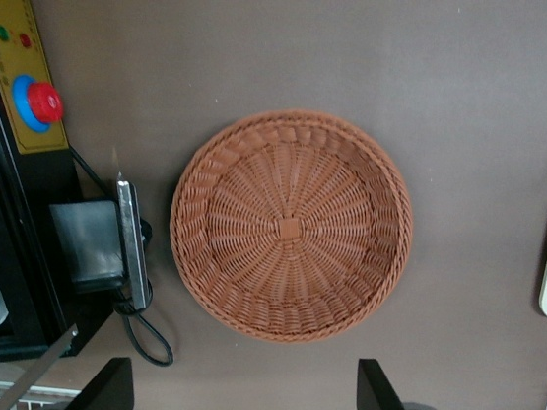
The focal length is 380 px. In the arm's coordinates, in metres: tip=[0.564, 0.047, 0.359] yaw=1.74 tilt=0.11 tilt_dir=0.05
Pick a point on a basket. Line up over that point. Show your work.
Basket: at (291, 225)
Where the gripper would land: (268, 209)
Gap right in the picture: about 0.029 m
Gap up in the picture: about -0.021 m
Picture right, in the arm's axes = (cos(yaw), sin(yaw)) = (cos(1.74), sin(1.74)) = (-0.168, 0.986)
Picture up, in the arm's axes = (-sin(yaw), cos(yaw)) = (-0.986, -0.168)
Move = gap right * picture right + gap up * picture up = 0.029 * (-0.168, 0.986) + (-0.021) * (-0.986, -0.168) = (0.016, 0.032) m
Goal = tip + move = (0.564, 0.047) + (0.016, 0.032) = (0.580, 0.079) m
Distance to move = sqrt(0.016^2 + 0.032^2) = 0.036 m
Lined up to begin with (within 0.02 m)? 0.036 >= 0.02, so no
